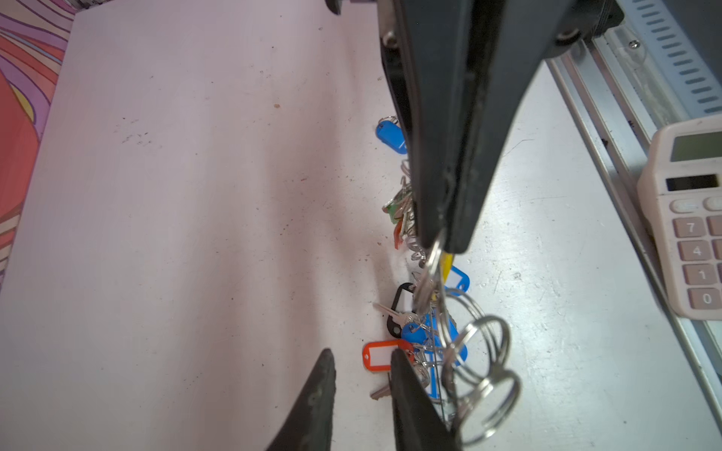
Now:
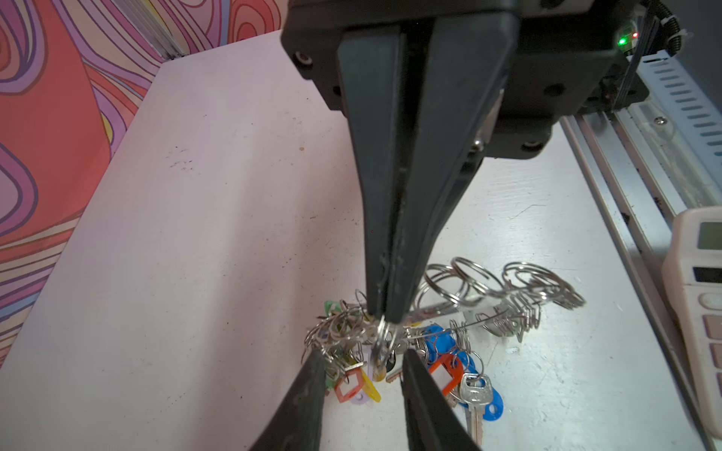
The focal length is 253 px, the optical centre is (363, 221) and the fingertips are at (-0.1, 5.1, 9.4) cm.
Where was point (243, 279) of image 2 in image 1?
[240, 252]
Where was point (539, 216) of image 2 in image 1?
[528, 150]
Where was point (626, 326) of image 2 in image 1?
[608, 239]
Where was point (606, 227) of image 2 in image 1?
[589, 154]
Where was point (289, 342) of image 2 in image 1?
[303, 306]
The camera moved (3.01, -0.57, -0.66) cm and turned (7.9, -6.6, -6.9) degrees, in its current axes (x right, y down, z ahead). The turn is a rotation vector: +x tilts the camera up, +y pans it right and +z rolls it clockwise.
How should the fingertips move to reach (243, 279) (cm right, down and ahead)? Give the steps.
In image 1: (240, 252)
Lens distortion: small
Corrected for the turn = (240, 252) rotated by (-7.9, 6.6, 6.9) degrees = (267, 273)
Shift in x = 267 - 243 = 24 px
Pixels from centre = 267 - 363 = -96 px
Depth = (focal length × move right - pixels from centre × move ahead) / shift = (253 × 3.01 - (-96) × (-0.66)) / 24 = (761.53 - 63.36) / 24 = 698.17 / 24 = 29.1 cm
Right of the camera ≈ -13.8 cm
Down from the camera ≈ 6.2 cm
From the fingertips = (right, down, depth) - fingertips = (-13.8, 6.2, 29.1) - (-0.1, 5.1, 9.4) = (-13.7, 1.1, 19.7) cm
Between the fingers? no
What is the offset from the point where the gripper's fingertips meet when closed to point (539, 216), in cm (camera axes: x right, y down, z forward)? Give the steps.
In image 1: (528, 150)
Lens distortion: small
Corrected for the turn = (528, 150) rotated by (-7.9, 6.6, 6.9) degrees = (574, 205)
Shift in x = 574 - 539 = 35 px
Pixels from centre = 574 - 363 = 211 px
Depth = (focal length × move right - pixels from centre × move ahead) / shift = (253 × 3.01 - 211 × (-0.66)) / 35 = (761.53 - (-139.26)) / 35 = 900.79 / 35 = 25.7 cm
Right of the camera = (x - centre x) × depth / focal length = (539 - 363) × 25.7 / 253 = 17.9 cm
Down from the camera = (y - centre y) × depth / focal length = (216 - 221) × 25.7 / 253 = -0.5 cm
From the fingertips = (right, down, depth) - fingertips = (17.9, -0.5, 25.7) - (-0.1, 5.1, 9.4) = (18.0, -5.6, 16.3) cm
Between the fingers? no
